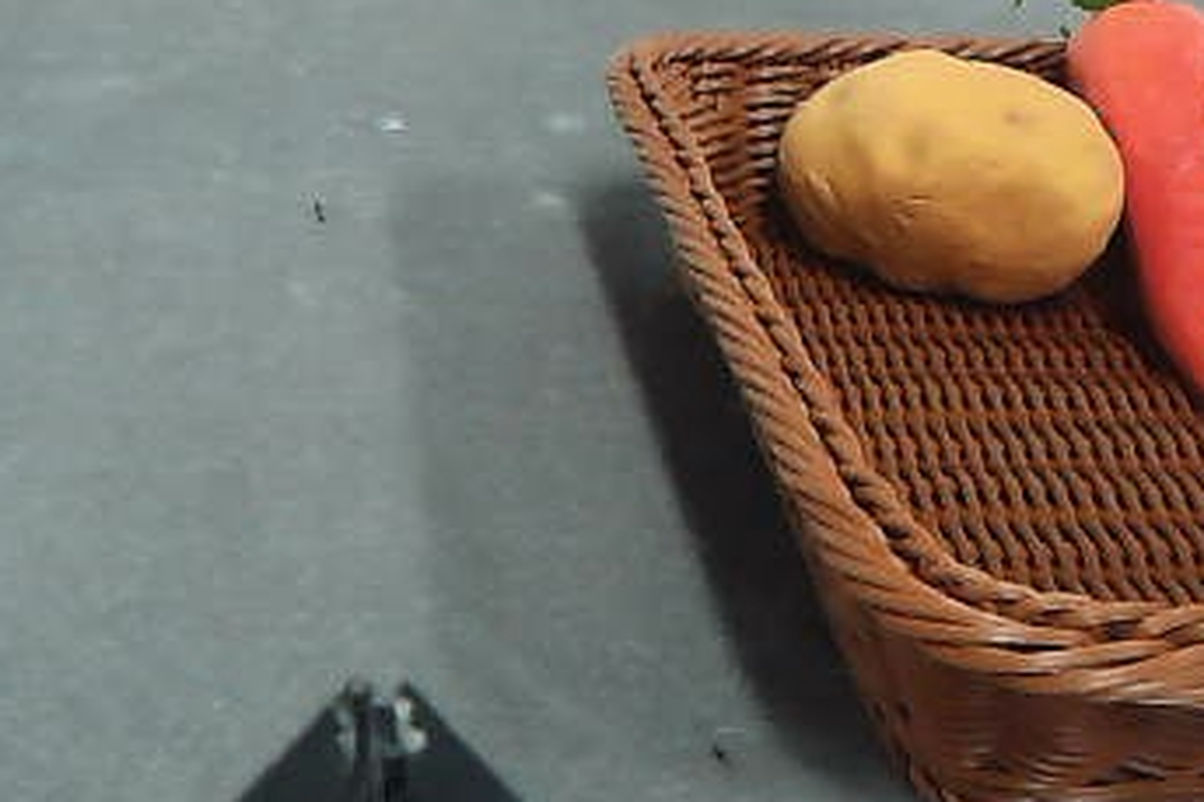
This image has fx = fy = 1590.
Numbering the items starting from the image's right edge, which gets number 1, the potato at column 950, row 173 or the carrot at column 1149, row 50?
the carrot

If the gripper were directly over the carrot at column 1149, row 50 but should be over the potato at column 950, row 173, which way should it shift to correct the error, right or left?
left

